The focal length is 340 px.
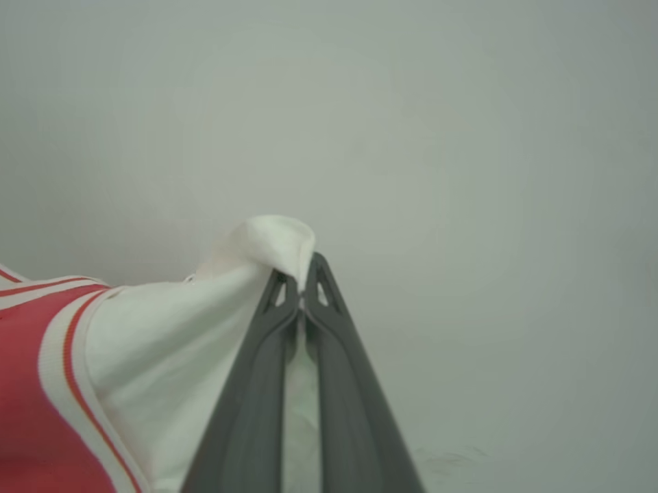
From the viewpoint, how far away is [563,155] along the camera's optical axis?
342mm

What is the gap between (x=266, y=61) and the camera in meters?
0.345

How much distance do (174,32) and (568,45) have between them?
392 mm

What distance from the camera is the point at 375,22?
0.326 meters

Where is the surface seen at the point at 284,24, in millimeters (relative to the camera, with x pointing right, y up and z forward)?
(-45, 227, 332)

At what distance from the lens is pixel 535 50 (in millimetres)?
319

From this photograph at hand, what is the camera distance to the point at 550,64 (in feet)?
1.053

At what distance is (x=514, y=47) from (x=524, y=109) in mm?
58

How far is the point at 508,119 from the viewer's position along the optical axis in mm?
339

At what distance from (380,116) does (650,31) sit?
0.249 metres

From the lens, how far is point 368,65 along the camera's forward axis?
340 mm

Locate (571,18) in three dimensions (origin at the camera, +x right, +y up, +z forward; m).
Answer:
(0.220, 0.207, 0.307)

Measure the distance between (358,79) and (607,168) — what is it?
258 millimetres

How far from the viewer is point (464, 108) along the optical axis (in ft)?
1.123

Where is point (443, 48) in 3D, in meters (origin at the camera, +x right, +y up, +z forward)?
(0.111, 0.192, 0.327)

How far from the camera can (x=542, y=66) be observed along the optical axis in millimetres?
322

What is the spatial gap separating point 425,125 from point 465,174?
6.6 centimetres

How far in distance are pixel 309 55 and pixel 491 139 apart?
0.205 metres
